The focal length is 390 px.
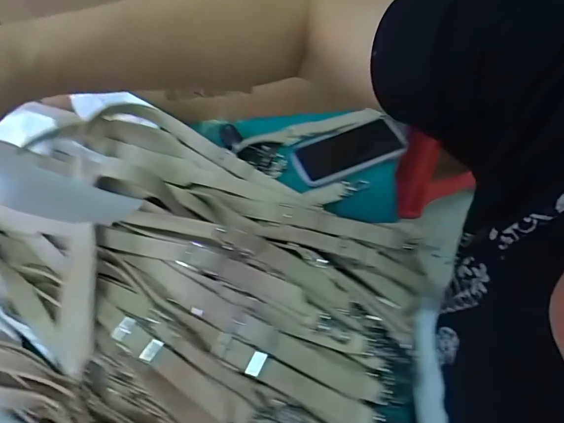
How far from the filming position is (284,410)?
408 millimetres

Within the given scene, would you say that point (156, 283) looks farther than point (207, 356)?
Yes

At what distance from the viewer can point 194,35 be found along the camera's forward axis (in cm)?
25.7

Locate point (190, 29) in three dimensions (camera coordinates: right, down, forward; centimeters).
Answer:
(-6.0, -11.8, 25.4)

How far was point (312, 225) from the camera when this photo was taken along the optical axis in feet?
1.673

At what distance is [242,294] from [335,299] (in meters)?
0.108

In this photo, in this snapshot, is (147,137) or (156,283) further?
(147,137)

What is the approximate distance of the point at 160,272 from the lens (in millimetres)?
485

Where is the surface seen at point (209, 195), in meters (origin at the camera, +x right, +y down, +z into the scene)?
(-0.099, -0.022, 0.536)

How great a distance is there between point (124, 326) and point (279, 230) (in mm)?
215

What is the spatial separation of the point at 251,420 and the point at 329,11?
1.271ft

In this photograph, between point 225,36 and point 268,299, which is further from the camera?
point 268,299

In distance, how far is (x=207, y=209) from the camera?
531 mm

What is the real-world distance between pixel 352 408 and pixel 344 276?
0.468 feet

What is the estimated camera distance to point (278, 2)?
27.6 cm

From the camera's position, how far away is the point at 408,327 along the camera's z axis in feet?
1.486

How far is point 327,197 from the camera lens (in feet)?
1.870

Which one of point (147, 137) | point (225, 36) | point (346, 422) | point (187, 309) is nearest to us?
point (225, 36)

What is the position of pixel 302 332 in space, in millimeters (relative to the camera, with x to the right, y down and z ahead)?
(23, 134, 432)

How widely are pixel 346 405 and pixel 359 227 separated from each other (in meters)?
0.212

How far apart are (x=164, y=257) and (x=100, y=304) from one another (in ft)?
0.301

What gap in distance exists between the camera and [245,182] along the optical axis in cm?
55.3

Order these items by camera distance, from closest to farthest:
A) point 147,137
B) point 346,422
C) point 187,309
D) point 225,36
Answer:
point 225,36 < point 346,422 < point 187,309 < point 147,137
